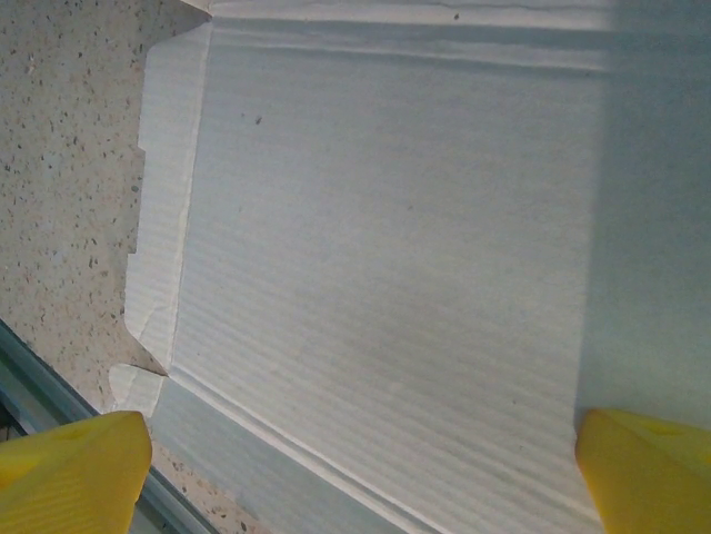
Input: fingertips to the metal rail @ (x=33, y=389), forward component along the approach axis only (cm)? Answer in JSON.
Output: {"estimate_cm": 11.5}
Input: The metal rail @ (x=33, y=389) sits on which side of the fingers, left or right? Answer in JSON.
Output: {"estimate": "left"}
